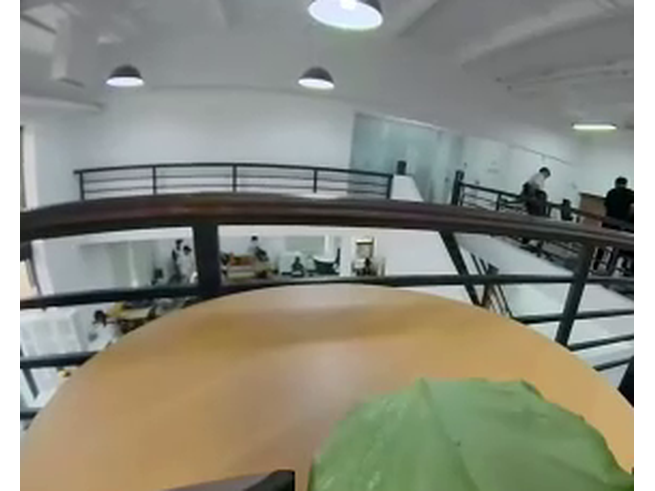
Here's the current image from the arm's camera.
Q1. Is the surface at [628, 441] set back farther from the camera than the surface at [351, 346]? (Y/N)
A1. N

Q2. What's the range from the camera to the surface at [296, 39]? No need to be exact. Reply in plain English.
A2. I'd estimate 553 cm.

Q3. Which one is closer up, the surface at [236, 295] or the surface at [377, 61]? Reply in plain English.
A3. The surface at [236, 295] is in front.

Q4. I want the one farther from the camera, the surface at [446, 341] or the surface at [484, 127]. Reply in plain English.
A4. I'd go with the surface at [484, 127].

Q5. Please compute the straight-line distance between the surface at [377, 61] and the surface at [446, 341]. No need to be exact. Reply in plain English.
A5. Around 648 cm, point to point.

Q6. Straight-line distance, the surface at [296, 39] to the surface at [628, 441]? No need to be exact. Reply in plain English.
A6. Around 655 cm, point to point.

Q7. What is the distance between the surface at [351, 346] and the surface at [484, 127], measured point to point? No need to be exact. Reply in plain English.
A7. About 711 cm.

